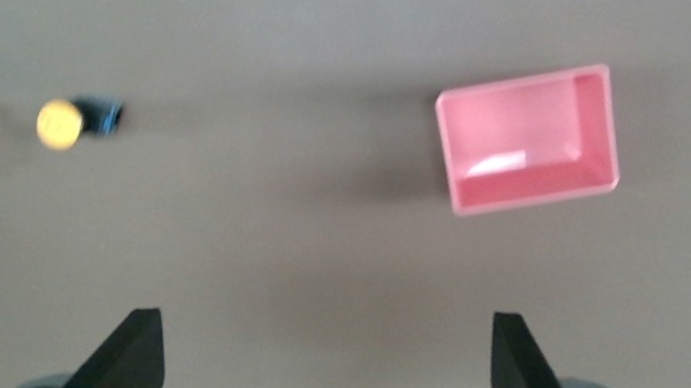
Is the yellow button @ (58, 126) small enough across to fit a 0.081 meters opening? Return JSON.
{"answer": true}

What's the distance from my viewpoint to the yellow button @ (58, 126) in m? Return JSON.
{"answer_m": 0.487}

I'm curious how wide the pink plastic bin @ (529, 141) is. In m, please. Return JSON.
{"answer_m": 0.156}

